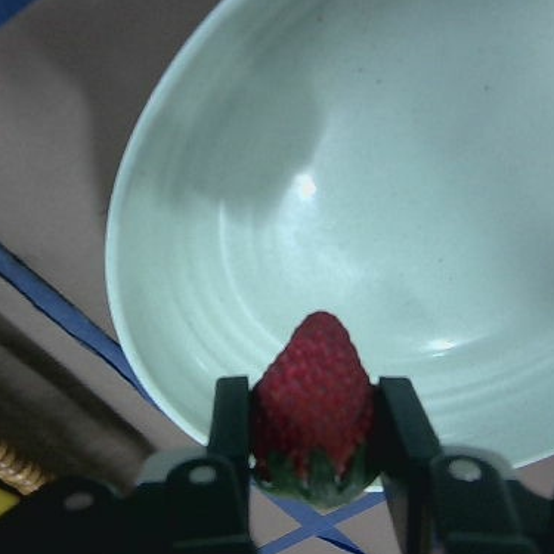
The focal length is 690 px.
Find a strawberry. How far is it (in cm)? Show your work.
Pixel: (312, 399)
Endpoints: (308, 317), (314, 504)
Size in pixels = √((314 - 308)² + (504 - 317)²) = 187 px
Real size ≈ 3.9 cm
Distance = focal length · real size / size in pixels = 690 · 3.9 / 187 = 14.4 cm
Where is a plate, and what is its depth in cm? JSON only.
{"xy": [440, 130], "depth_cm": 18.0}
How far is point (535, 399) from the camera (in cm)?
23.9
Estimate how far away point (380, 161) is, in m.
0.182
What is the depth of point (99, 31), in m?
0.156
